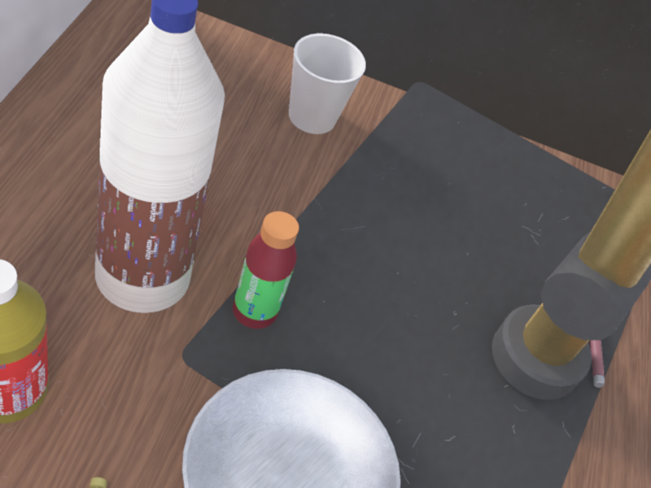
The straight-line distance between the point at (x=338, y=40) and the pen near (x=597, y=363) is 44.3cm.
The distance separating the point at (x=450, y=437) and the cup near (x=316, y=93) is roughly 38.8cm.
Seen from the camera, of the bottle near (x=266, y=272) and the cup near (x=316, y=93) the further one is the cup.
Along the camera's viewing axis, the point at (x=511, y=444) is 77.6cm out.
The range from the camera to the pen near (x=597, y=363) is 84.6cm.
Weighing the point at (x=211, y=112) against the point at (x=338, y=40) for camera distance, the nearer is the point at (x=211, y=112).
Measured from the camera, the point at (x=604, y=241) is 68.4cm away.
